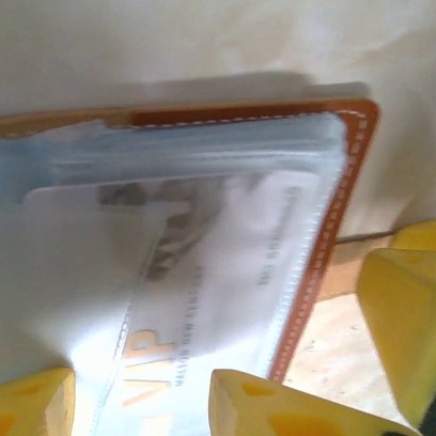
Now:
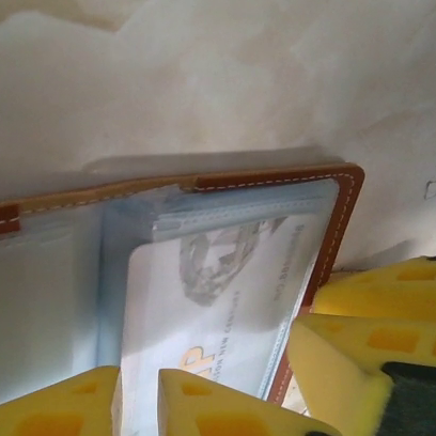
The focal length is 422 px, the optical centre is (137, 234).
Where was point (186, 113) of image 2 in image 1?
[93, 17]
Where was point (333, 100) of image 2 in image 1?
[325, 5]
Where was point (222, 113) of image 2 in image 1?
[151, 19]
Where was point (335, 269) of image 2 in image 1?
[337, 242]
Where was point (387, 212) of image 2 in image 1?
[409, 169]
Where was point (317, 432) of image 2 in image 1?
on the gripper
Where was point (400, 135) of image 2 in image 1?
[428, 61]
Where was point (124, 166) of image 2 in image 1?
[7, 94]
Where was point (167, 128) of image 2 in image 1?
[65, 39]
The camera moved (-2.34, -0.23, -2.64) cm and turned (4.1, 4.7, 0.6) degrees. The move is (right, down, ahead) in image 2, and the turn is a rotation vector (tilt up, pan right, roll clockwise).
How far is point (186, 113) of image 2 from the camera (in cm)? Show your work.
In image 1: (93, 17)
Lens distortion: small
Without the rotation = (93, 17) rotated by (-4.1, -4.7, -0.6) degrees = (58, 52)
Parallax in x = 58 - 186 = -128 px
Pixels from centre = 58 - 137 = -79 px
Depth = (focal length * move right - pixels from centre * move ahead) / parallax = (422 * (-2.34) - (-79) * (-2.64)) / (-128) = (-987.48 - 208.56) / (-128) = -1196.04 / (-128) = 9.3 cm
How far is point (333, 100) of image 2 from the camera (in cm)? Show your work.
In image 1: (325, 5)
Lens distortion: small
Without the rotation = (325, 5) rotated by (-4.1, -4.7, -0.6) degrees = (277, 47)
Parallax in x = 277 - 333 = -56 px
Pixels from centre = 277 - 137 = 140 px
Depth = (focal length * move right - pixels from centre * move ahead) / parallax = (422 * (-2.34) - 140 * (-2.64)) / (-56) = (-987.48 - (-369.6)) / (-56) = -617.88 / (-56) = 11.0 cm
